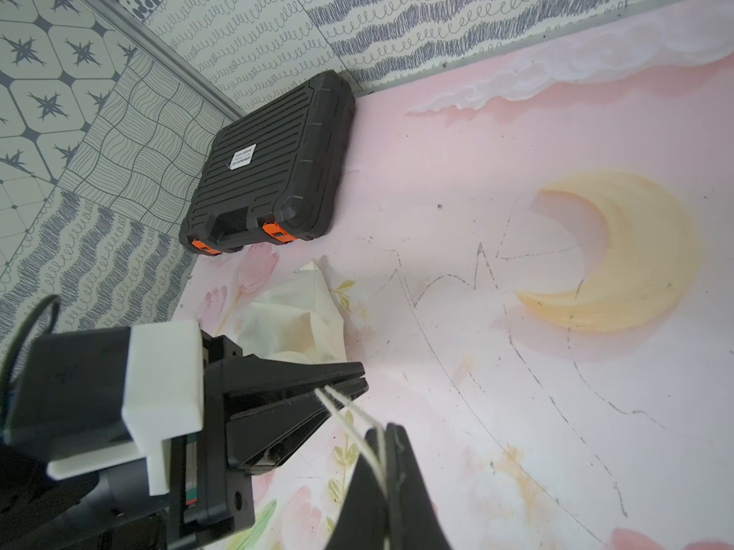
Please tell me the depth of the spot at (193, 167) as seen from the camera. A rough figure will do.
It's 78 centimeters away.
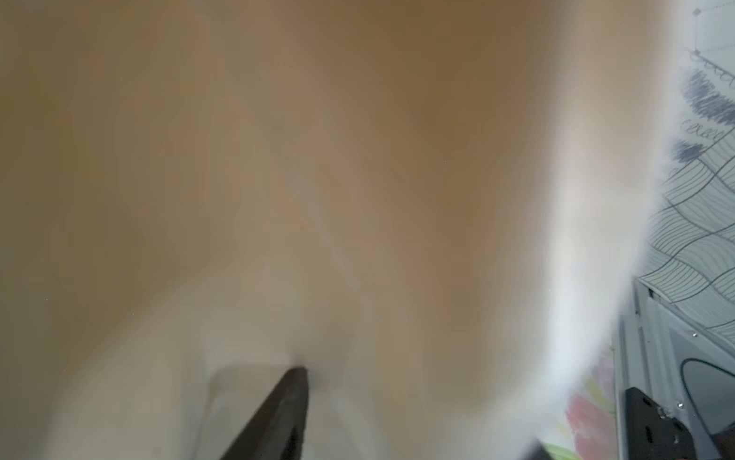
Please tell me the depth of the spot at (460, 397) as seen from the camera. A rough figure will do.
It's 14 centimeters away.
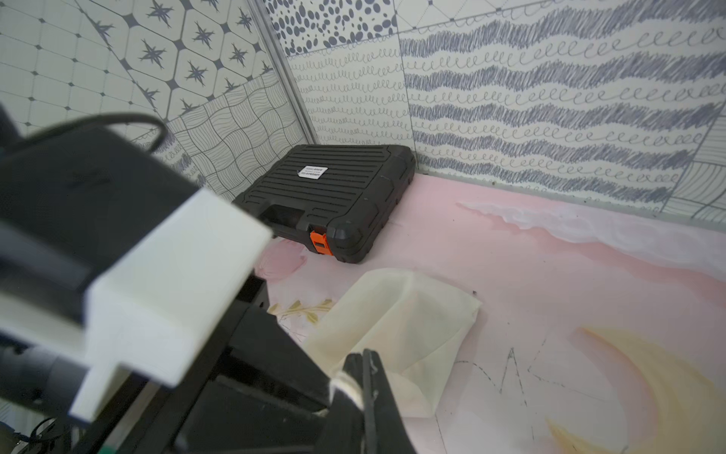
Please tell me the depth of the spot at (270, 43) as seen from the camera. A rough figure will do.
It's 69 centimeters away.
